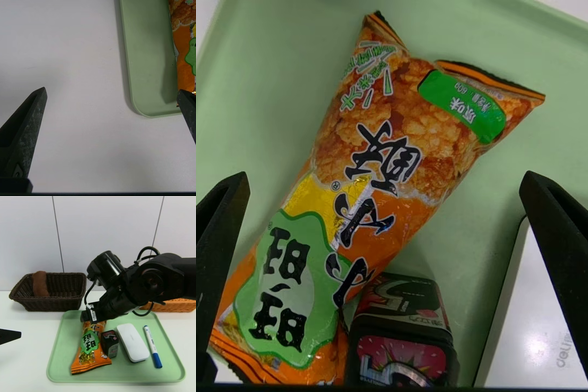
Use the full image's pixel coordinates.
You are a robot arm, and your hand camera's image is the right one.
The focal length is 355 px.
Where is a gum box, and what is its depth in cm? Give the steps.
Location: (400, 332)
Opposite edges: (348, 328), (450, 332)
Span in pixels = sqrt((450 - 348)^2 + (332 - 328)^2) = 102 px
Real span ≈ 4.0 cm
Depth = focal length * real span / span in pixels = 355 * 4.0 / 102 = 13.9 cm
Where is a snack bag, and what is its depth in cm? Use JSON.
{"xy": [383, 164], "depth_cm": 15.3}
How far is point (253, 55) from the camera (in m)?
0.218
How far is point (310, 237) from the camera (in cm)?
15.8
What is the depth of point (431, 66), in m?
0.164
